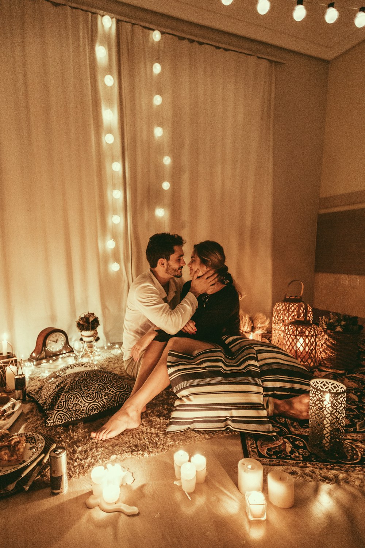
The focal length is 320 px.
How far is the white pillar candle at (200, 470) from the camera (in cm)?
119.4
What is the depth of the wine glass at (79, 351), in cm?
262.9
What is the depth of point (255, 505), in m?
1.027
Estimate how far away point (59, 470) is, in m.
1.137
